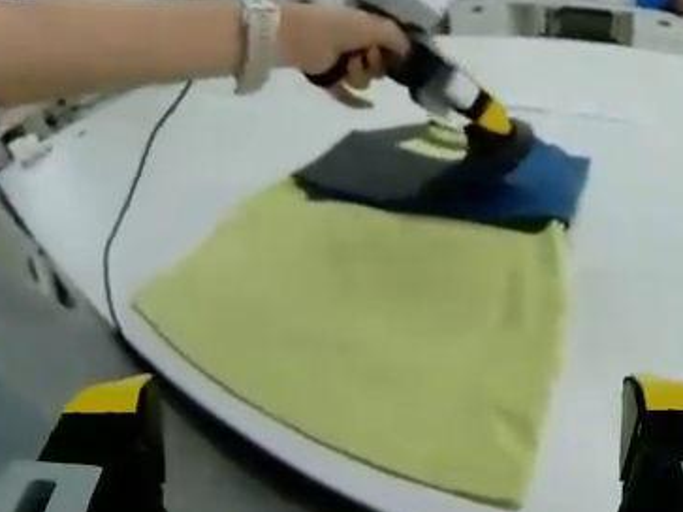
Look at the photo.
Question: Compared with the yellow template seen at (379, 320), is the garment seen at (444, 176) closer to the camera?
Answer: No.

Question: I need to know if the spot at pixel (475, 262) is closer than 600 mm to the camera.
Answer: Yes.

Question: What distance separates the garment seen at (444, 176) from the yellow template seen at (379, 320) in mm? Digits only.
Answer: 210

